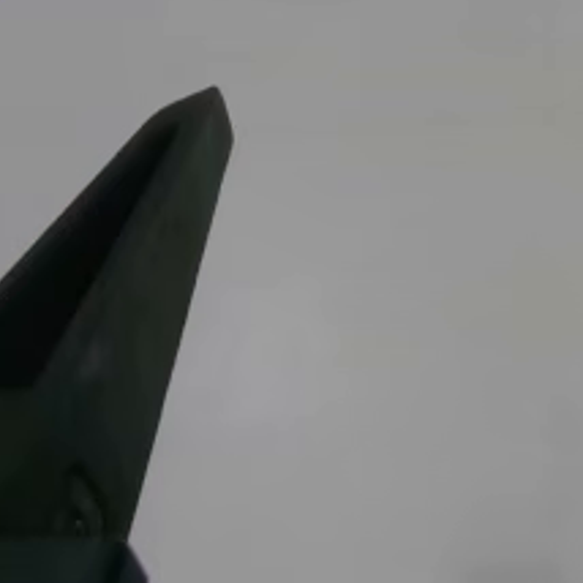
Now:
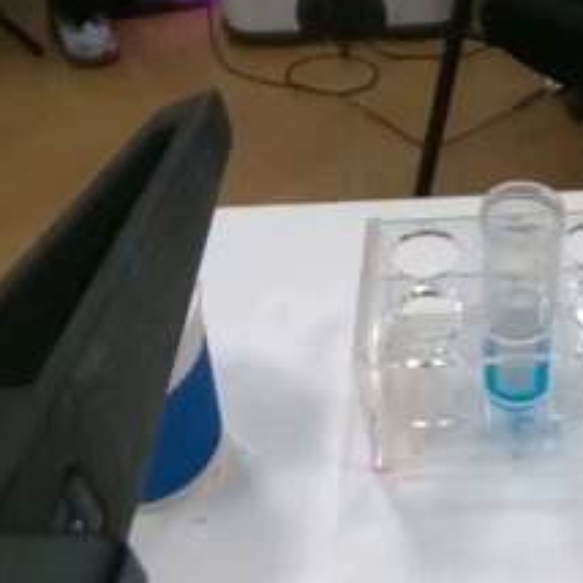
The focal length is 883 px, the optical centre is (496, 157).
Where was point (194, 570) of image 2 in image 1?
out of view
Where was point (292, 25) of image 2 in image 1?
out of view
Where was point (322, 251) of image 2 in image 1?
out of view
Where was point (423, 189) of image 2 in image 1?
out of view
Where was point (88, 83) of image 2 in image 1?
out of view
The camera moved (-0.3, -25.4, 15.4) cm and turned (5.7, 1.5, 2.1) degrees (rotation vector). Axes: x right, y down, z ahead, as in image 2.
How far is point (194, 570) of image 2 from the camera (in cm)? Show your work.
Match in image 1: out of view, so can't triangulate
Depth: about 33.3 cm
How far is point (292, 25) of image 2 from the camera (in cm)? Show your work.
Match in image 1: out of view, so can't triangulate
Depth: about 202.5 cm
